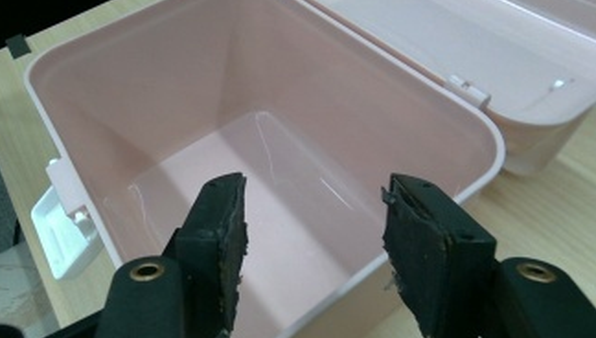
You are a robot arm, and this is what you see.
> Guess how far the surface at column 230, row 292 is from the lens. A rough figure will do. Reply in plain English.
Approximately 8 cm.
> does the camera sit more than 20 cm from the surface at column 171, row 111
Yes
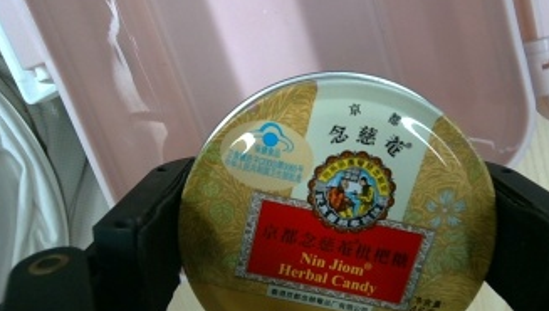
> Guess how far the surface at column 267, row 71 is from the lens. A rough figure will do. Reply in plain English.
Approximately 25 cm.
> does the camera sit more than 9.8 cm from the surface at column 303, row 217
No
